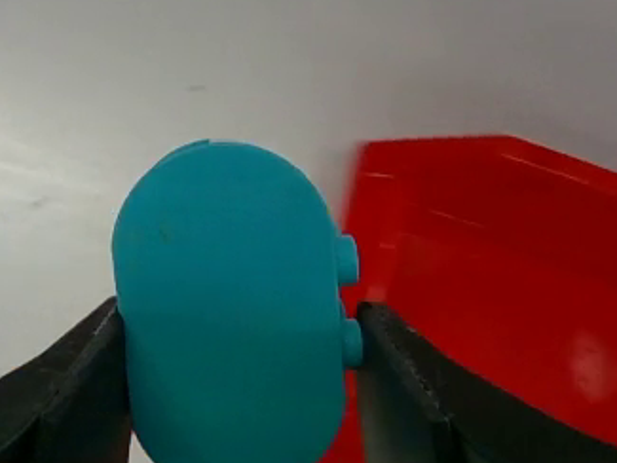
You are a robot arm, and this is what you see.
<question>What's the distance from my viewpoint to point column 158, row 331?</question>
<answer>Approximately 12.8 cm</answer>
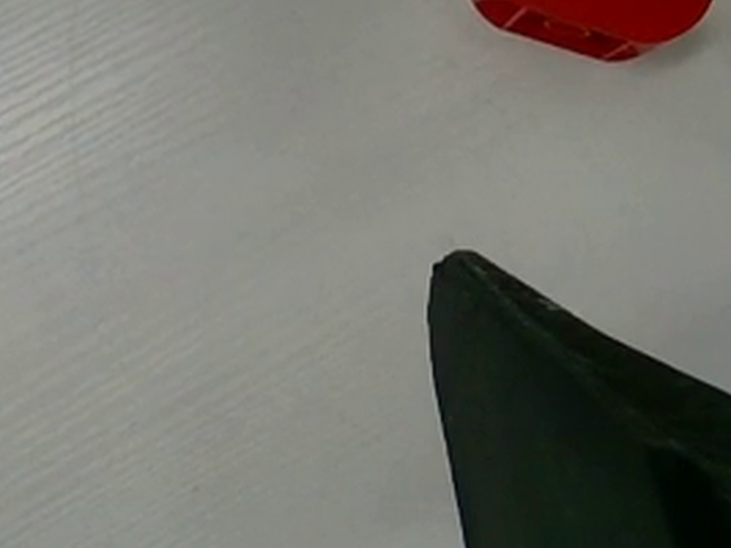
<question>What's the distance from my viewpoint to point column 56, row 132?</question>
<answer>Approximately 31.5 cm</answer>
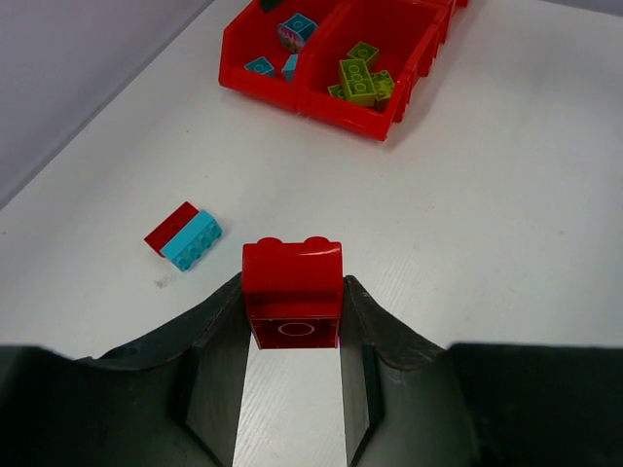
<question>What's the distance from my viewpoint to point column 566, row 199?</question>
<answer>Approximately 40.4 cm</answer>
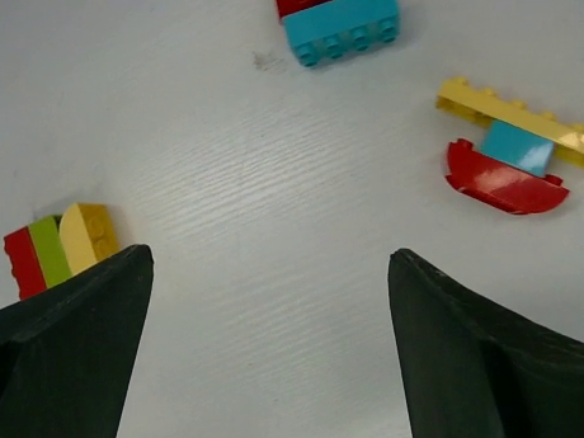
<question>What's the distance from my viewpoint to point column 14, row 268?</question>
<answer>Approximately 31.0 cm</answer>
